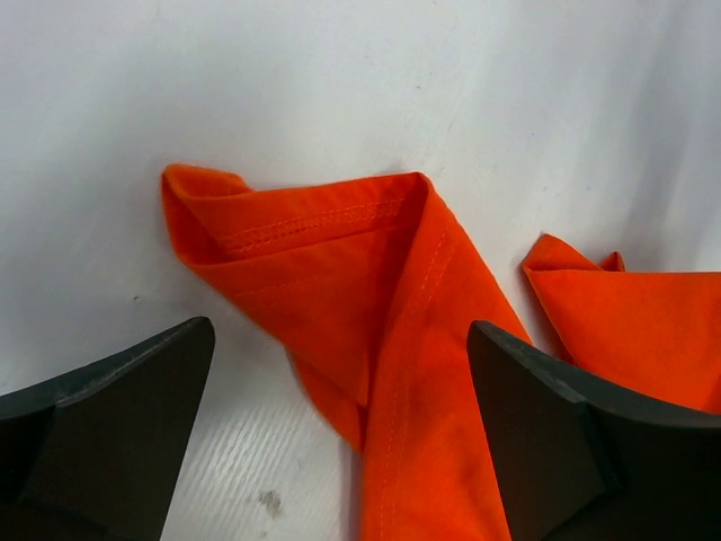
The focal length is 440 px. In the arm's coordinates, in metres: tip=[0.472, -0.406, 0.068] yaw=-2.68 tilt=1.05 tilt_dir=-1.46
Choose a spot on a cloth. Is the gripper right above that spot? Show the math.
Cloth: at (362, 273)
Spot straight below the gripper: (312, 324)
Offset right in the image ≈ 0.021 m
Offset up in the image ≈ 0.021 m
Image right, in the arm's axes = (cos(yaw), sin(yaw)) = (cos(-2.68), sin(-2.68)) = (-0.895, -0.445)
Image up, in the arm's axes = (-sin(yaw), cos(yaw)) = (0.445, -0.895)
Move = offset right * image right + offset up * image up = 0.021 * (-0.895, -0.445) + 0.021 * (0.445, -0.895) = (-0.009, -0.028) m
Goal = tip + move = (0.472, -0.406) + (-0.009, -0.028) = (0.463, -0.434) m
Length of the move = sqrt((-0.009)^2 + (-0.028)^2) = 0.029 m
Lined up (within 0.02 m)? 0.029 >= 0.02, so no
